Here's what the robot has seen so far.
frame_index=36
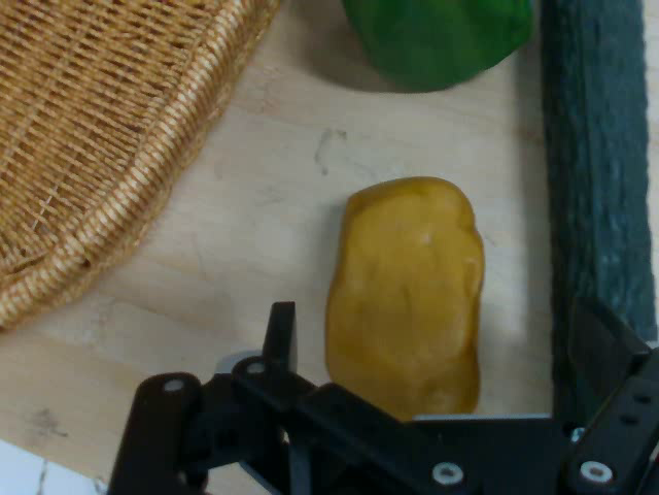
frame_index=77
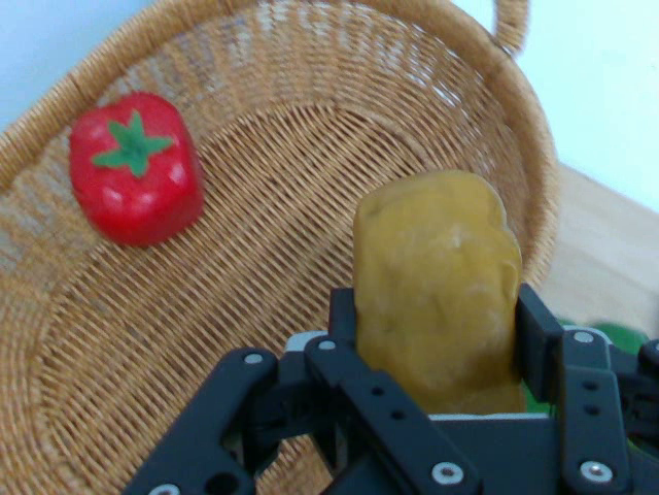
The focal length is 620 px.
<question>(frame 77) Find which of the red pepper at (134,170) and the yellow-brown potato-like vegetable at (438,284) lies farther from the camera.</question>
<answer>red pepper</answer>
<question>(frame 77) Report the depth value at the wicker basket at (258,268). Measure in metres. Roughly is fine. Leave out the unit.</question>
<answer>0.37</answer>
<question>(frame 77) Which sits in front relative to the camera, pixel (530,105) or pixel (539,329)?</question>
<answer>pixel (539,329)</answer>
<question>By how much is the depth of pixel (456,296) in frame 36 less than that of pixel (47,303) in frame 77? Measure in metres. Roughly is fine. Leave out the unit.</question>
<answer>0.16</answer>
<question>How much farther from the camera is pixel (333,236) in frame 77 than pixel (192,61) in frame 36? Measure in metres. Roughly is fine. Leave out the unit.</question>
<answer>0.17</answer>
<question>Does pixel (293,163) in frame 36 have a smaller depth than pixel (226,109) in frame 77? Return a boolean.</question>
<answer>True</answer>
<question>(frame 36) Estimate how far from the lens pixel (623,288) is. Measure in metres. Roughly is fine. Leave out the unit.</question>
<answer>0.21</answer>
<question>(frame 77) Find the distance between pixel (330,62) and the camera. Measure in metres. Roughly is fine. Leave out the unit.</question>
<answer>0.42</answer>
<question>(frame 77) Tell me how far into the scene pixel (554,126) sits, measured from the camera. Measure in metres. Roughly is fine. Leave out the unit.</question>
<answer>0.39</answer>
